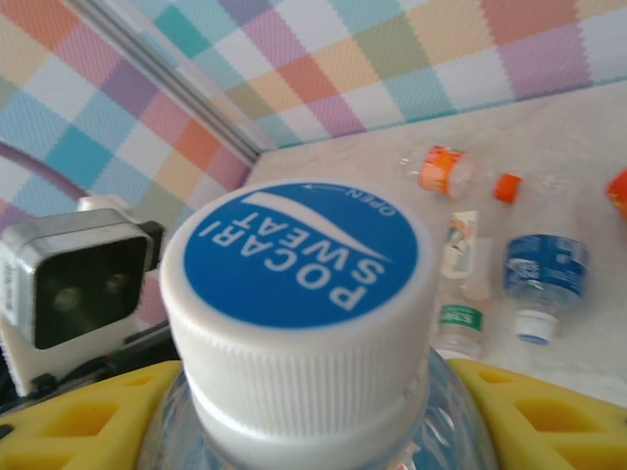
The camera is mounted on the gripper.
### Let me know whether the orange-labelled bottle at (x=441, y=169) is farther from the camera than 100 centimetres.
no

### From where the camera is, is the surface at (x=132, y=182) the more distant one compared to the surface at (x=317, y=80)?
yes

### Which is nearer to us in this shot, the surface at (x=72, y=347) or the surface at (x=326, y=124)?
The nearer one is the surface at (x=72, y=347).

